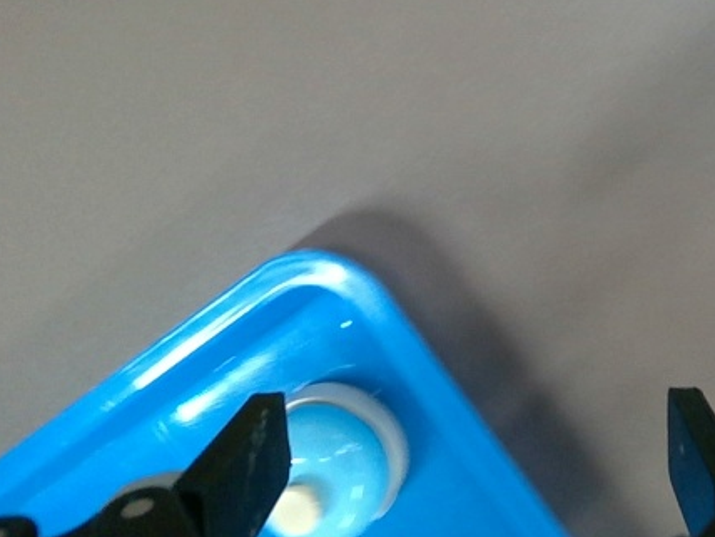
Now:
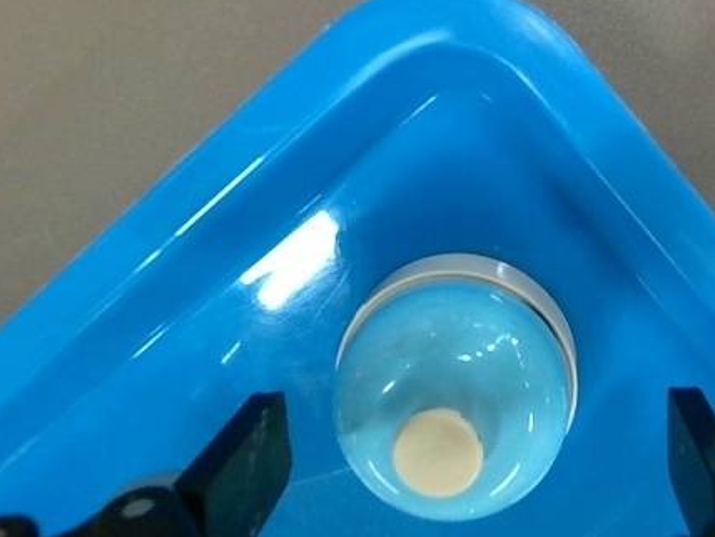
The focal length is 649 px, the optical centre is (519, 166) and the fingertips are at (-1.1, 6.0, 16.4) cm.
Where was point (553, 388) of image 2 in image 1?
[375, 479]
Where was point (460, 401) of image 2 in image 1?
[313, 483]
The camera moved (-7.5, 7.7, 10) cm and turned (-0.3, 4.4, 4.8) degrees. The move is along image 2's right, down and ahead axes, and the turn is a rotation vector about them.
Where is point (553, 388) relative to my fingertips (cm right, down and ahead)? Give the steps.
Match in image 1: (375, 479)
Lens distortion: small
Corrected for the turn = (375, 479) rotated by (0.3, -4.4, -4.8) degrees = (349, 494)
Disparity in x = 349 - 553 = -204 px
Pixels from centre = 349 - 519 = -170 px
Depth = (focal length · move right - pixels from centre · move ahead) / disparity = (649 · (-7.5) - (-170) · 10) / (-204) = (-4867.5 - (-1700)) / (-204) = -3167.5 / (-204) = 15.5 cm
Right of the camera = (x - centre x) · depth / focal length = (553 - 519) · 15.5 / 649 = 0.8 cm
Down from the camera = (y - centre y) · depth / focal length = (388 - 166) · 15.5 / 649 = 5.3 cm
From the fingertips = (right, down, depth) - fingertips = (0.8, 5.3, 15.5) - (-1.1, 6.0, 16.4) = (1.9, -0.7, -0.9) cm
Would closing now pinch that exact spot? yes
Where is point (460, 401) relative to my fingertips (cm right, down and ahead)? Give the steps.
Match in image 1: (313, 483)
Lens distortion: small
Corrected for the turn = (313, 483) rotated by (0.3, -4.4, -4.8) degrees = (285, 506)
Disparity in x = 285 - 460 = -175 px
Pixels from centre = 285 - 519 = -234 px
Depth = (focal length · move right - pixels from centre · move ahead) / disparity = (649 · (-7.5) - (-234) · 10) / (-175) = (-4867.5 - (-2340)) / (-175) = -2527.5 / (-175) = 14.4 cm
Right of the camera = (x - centre x) · depth / focal length = (460 - 519) · 14.4 / 649 = -1.3 cm
Down from the camera = (y - centre y) · depth / focal length = (401 - 166) · 14.4 / 649 = 5.2 cm
From the fingertips = (right, down, depth) - fingertips = (-1.3, 5.2, 14.4) - (-1.1, 6.0, 16.4) = (-0.2, -0.8, -2.0) cm
Would closing now pinch that exact spot? yes
